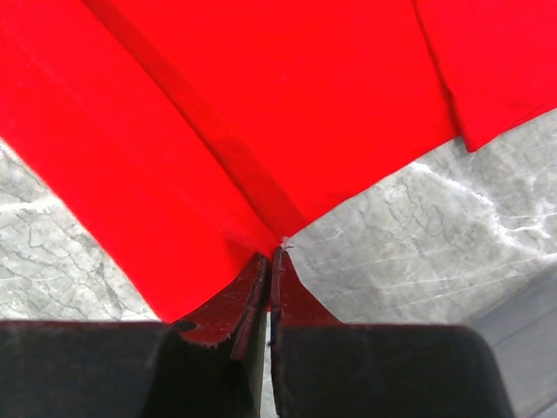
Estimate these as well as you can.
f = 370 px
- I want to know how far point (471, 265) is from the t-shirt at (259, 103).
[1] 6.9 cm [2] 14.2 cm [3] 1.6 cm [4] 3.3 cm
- 2
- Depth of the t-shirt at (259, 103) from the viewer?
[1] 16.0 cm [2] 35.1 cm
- 1
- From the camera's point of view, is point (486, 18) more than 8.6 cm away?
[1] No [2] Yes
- 2
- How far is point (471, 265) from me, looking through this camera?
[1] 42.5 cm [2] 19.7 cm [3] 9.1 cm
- 2
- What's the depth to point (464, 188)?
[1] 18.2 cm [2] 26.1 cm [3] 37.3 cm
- 1
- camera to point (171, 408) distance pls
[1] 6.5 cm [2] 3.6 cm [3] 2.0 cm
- 2
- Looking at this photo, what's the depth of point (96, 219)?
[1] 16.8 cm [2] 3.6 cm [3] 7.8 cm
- 1
